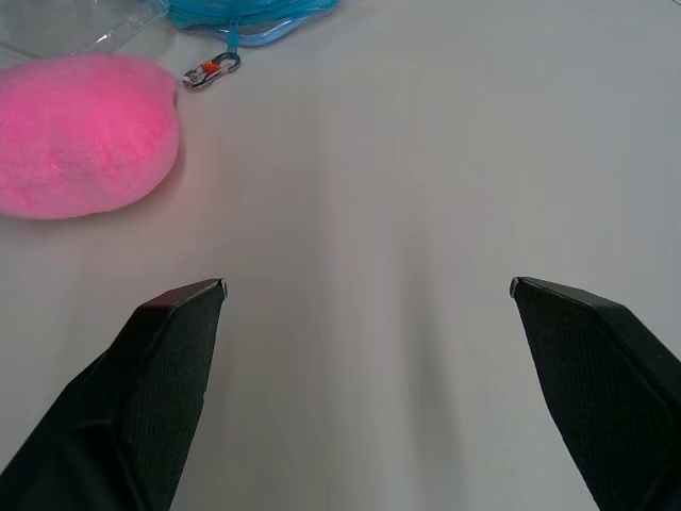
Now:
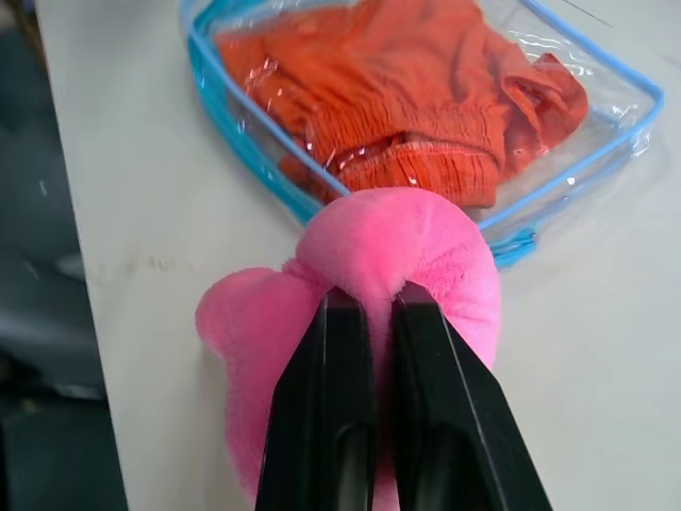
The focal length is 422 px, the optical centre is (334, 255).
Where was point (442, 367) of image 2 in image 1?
on the gripper
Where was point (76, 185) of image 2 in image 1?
out of view
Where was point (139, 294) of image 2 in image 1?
out of view
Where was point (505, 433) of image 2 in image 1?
on the gripper
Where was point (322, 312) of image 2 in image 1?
on the gripper
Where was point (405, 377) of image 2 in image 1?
on the gripper
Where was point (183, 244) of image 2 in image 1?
out of view
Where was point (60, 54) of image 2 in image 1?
out of view
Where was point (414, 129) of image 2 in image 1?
out of view
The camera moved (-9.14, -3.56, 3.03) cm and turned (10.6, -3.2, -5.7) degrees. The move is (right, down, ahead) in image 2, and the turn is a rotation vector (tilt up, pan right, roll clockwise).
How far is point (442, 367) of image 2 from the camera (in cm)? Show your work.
In image 1: it moves with the camera, so can't triangulate
Depth by eye ~ 6.3 cm
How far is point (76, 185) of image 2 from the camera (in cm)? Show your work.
In image 1: out of view, so can't triangulate
Depth by eye ~ 25.3 cm
